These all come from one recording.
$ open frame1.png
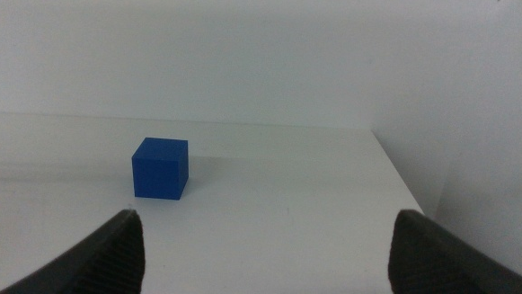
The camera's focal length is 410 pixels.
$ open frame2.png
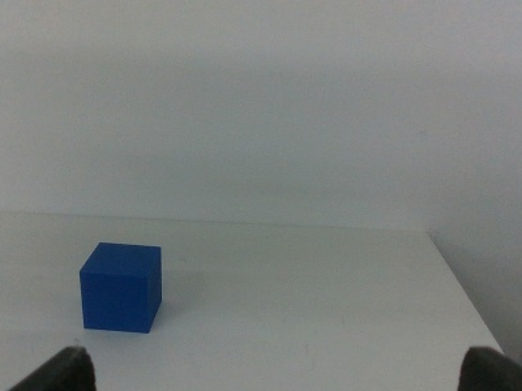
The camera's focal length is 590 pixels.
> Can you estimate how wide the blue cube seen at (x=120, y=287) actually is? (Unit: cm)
6.4
